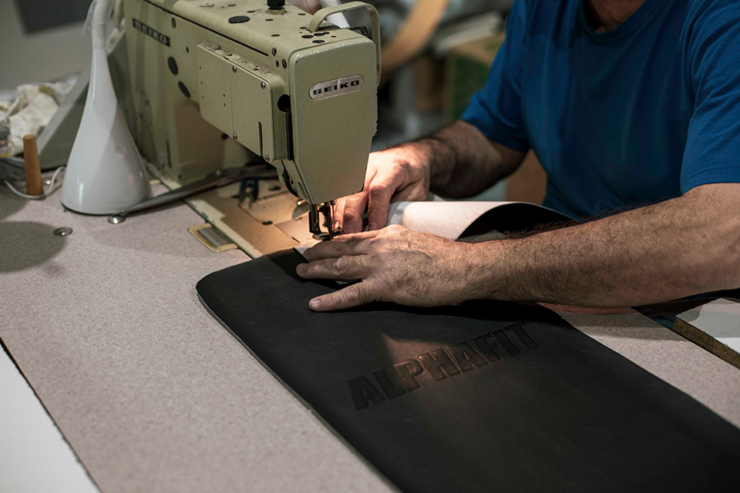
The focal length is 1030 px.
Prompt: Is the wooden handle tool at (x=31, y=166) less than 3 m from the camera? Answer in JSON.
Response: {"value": true}

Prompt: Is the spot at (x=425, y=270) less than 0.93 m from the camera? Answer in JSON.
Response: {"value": false}

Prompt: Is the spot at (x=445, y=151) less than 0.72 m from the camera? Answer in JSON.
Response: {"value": false}

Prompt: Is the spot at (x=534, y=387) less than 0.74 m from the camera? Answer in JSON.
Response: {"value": false}

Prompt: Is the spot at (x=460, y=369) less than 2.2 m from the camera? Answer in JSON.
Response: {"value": true}

